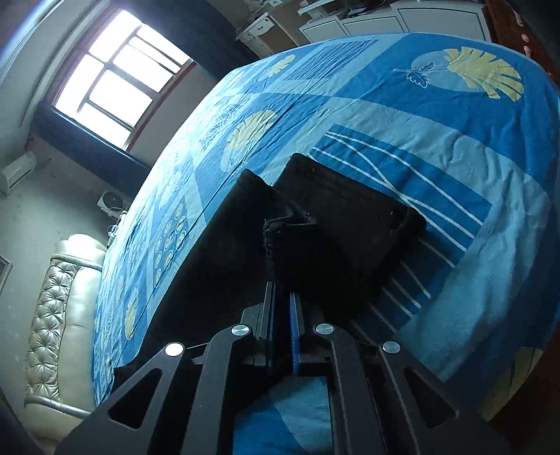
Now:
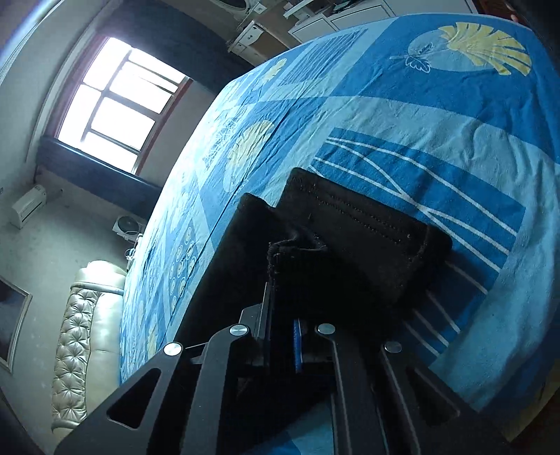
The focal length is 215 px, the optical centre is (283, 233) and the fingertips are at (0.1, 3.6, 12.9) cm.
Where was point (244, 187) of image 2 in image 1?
[242, 168]
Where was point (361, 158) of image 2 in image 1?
[355, 152]
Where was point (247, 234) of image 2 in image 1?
[243, 208]
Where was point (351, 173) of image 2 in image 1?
[345, 163]
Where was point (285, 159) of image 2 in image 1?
[285, 146]
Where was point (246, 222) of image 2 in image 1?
[245, 196]
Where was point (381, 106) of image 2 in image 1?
[378, 111]
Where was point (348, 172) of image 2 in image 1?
[342, 162]
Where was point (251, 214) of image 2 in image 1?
[249, 191]
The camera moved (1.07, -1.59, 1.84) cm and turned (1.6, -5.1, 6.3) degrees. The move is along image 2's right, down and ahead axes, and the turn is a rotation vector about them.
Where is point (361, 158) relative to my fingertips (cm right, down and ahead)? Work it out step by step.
Same point in image 1: (355, 152)
Lens distortion: too large to triangulate
Depth by eye ≈ 13.8 cm
Right of the camera ≈ 5.5 cm
Down from the camera ≈ -5.3 cm
Offset = (right, down, depth) − fingertips = (5.5, -5.3, 13.8) − (0.1, 3.6, 12.9) = (5.4, -8.9, 0.9) cm
Would the fingertips close on that exact spot? no
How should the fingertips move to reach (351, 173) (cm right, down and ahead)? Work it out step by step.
Same point in image 1: (345, 163)
Lens distortion: too large to triangulate
Depth by eye ≈ 14.1 cm
Right of the camera ≈ 4.8 cm
Down from the camera ≈ -4.2 cm
Offset = (right, down, depth) − fingertips = (4.8, -4.2, 14.1) − (0.1, 3.6, 12.9) = (4.7, -7.8, 1.2) cm
Would the fingertips close on that exact spot? no
